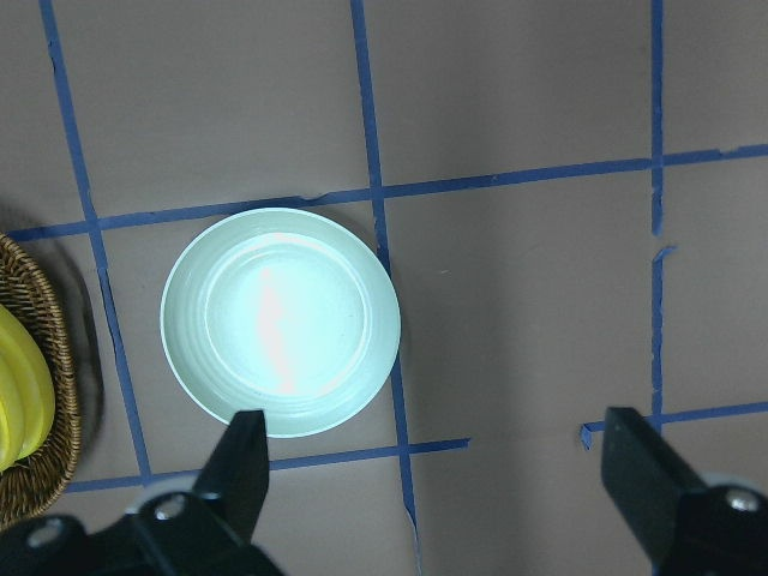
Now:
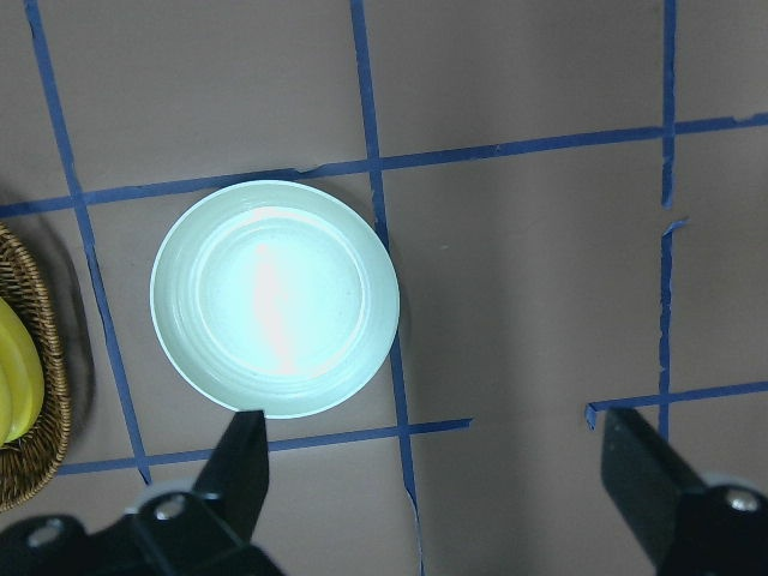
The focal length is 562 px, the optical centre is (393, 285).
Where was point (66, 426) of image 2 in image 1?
[76, 444]
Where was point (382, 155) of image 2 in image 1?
[384, 184]
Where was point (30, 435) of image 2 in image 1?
[39, 452]
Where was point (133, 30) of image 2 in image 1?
[150, 66]
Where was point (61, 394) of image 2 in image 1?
[72, 412]
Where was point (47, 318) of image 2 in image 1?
[60, 339]
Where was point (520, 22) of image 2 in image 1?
[515, 60]
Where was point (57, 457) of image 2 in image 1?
[65, 475]
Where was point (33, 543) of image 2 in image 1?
on the gripper
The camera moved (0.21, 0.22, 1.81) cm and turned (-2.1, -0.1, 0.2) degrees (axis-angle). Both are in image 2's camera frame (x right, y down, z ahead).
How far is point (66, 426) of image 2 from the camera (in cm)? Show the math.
In image 1: (76, 444)
Lens distortion: small
Corrected for the turn = (76, 444) rotated by (2.1, 0.1, -0.2) degrees = (81, 423)
Parallax in x = 81 - 66 = 15 px
Pixels from centre = 81 - 393 = -312 px
Depth = (focal length * move right - pixels from centre * move ahead) / parallax = (562 * 0.21 - (-312) * 1.81) / 15 = (118.02 - (-564.72)) / 15 = 682.74 / 15 = 45.5 cm
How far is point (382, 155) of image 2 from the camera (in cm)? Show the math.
In image 1: (384, 184)
Lens distortion: small
Corrected for the turn = (384, 184) rotated by (2.1, 0.1, -0.2) degrees = (385, 163)
Parallax in y = 163 - 155 = 8 px, too small to triangulate
Estimated depth ≈ 44.8 cm
